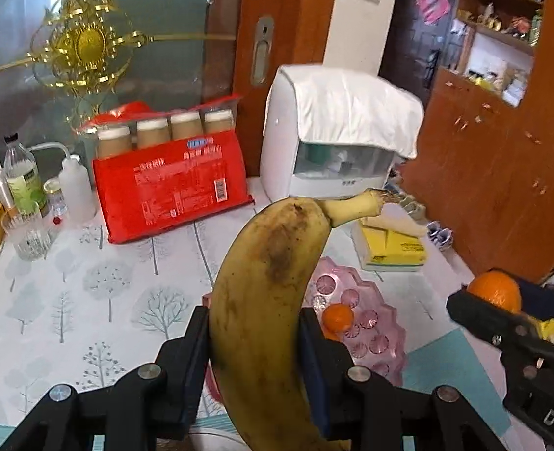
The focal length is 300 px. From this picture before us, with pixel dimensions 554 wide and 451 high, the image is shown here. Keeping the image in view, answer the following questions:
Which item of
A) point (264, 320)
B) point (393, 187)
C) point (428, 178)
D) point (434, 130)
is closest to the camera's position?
point (264, 320)

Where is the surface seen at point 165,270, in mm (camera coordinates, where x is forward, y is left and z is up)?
(471, 183, -75)

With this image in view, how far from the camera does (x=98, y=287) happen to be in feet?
1.372

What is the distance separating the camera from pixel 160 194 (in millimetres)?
487

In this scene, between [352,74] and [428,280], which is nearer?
[352,74]

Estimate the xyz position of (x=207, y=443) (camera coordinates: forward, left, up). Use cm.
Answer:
(28.3, 7.7, -25.8)

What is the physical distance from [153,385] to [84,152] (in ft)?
2.048

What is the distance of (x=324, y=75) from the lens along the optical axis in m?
0.466

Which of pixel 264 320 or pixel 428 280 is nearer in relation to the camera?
pixel 264 320

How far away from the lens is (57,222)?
499mm

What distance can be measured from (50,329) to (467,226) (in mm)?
2218

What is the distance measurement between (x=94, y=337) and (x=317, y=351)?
0.397 meters

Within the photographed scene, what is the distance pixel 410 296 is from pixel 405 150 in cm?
28.3

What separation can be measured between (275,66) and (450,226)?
1.884 m

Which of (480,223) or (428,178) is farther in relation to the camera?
(428,178)

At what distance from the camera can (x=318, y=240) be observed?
123 mm

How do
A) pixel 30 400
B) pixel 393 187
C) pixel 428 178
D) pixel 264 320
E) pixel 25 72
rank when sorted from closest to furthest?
1. pixel 264 320
2. pixel 30 400
3. pixel 25 72
4. pixel 428 178
5. pixel 393 187

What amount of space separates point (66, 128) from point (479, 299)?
723 mm

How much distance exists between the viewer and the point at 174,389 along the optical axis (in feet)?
0.230

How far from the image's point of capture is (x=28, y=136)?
47.8 centimetres

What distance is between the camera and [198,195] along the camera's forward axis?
0.535 m

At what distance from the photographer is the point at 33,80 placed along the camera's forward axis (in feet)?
1.358

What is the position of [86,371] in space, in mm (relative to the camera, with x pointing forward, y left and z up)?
(311, 252, -195)
